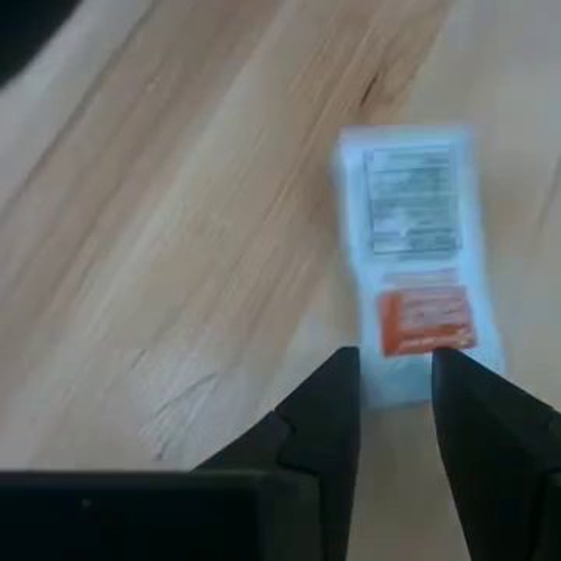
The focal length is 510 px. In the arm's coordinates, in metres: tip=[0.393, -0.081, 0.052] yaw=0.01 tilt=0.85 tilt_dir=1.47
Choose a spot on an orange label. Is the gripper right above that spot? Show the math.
Orange label: pixel (426, 320)
Where the gripper would land: (397, 375)
Error right in the picture ≈ 0.007 m
Error up in the picture ≈ 0.012 m
Picture right, in the arm's axes = (cos(yaw), sin(yaw)) = (cos(0.01), sin(0.01)) = (1.000, 0.010)
Picture up, in the arm's axes = (-sin(yaw), cos(yaw)) = (-0.010, 1.000)
Move = error right × picture right + error up × picture up = 0.007 × (1.000, 0.010) + 0.012 × (-0.010, 1.000) = (0.007, 0.012) m
Target = tip + move = (0.393, -0.081) + (0.007, 0.012) = (0.400, -0.069) m
Length of the move = √(0.007² + 0.012²) = 0.014 m
Lined up (within 0.02 m)? 0.014 < 0.02, so yes
